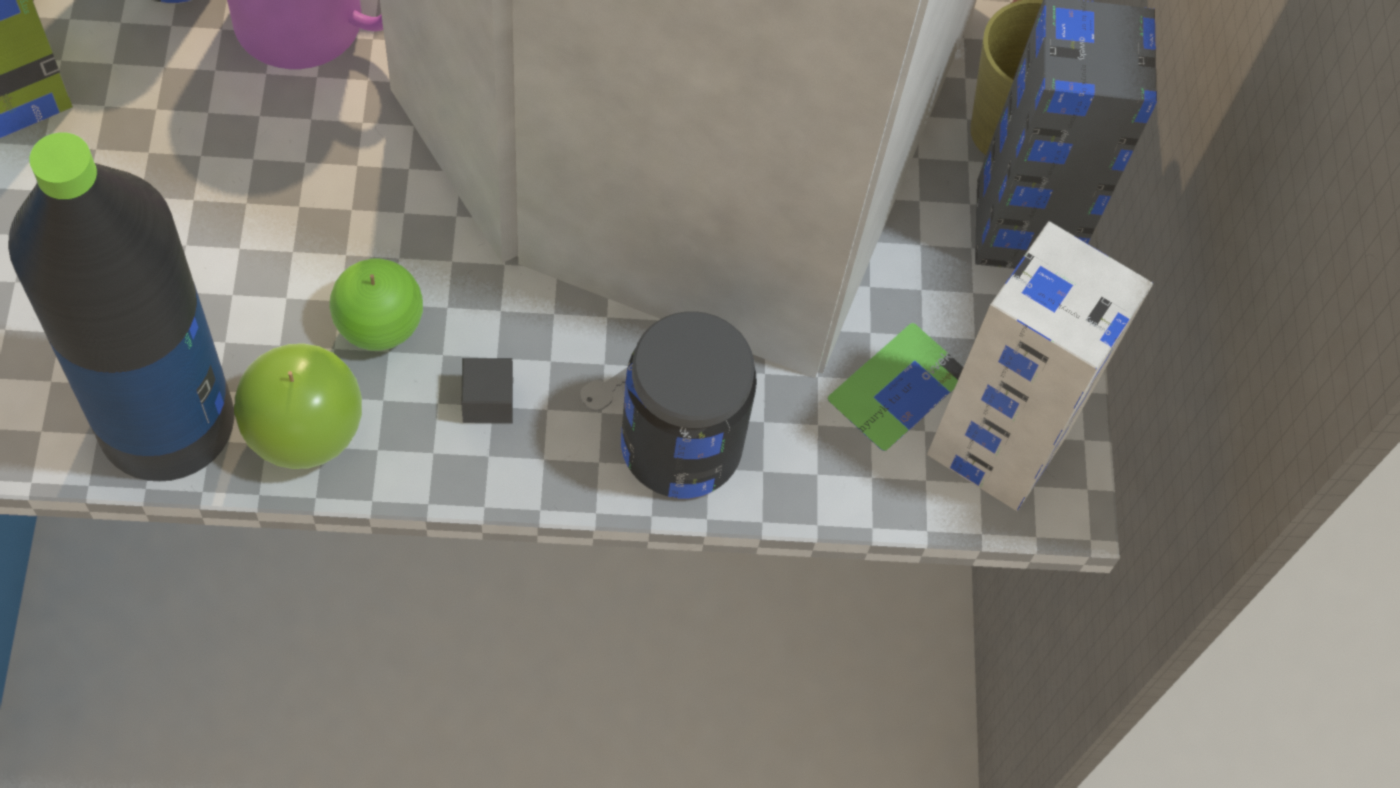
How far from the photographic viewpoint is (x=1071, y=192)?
128.1cm

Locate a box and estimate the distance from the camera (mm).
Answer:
(1036, 363), 1139 mm

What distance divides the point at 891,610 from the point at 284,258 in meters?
1.012

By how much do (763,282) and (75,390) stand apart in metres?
0.422

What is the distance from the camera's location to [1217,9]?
1.404 meters

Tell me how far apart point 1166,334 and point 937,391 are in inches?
9.89

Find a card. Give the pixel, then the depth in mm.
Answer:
[897, 386], 1326 mm

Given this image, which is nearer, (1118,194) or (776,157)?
(776,157)

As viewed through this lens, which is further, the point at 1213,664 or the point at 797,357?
the point at 1213,664

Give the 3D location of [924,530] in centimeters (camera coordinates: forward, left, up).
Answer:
(128.2, -14.6, -8.9)

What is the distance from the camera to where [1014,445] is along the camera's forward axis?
48.32 inches

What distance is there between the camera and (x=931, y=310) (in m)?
1.355

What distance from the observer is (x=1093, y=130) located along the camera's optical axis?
1.216 metres

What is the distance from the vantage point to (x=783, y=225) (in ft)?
3.862

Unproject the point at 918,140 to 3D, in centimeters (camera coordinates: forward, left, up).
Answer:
(139.7, -15.4, 17.9)

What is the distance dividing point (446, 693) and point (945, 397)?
3.038 ft

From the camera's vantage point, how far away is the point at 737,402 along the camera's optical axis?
3.876 ft

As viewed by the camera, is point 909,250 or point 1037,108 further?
point 909,250

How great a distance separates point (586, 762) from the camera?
2.061 m
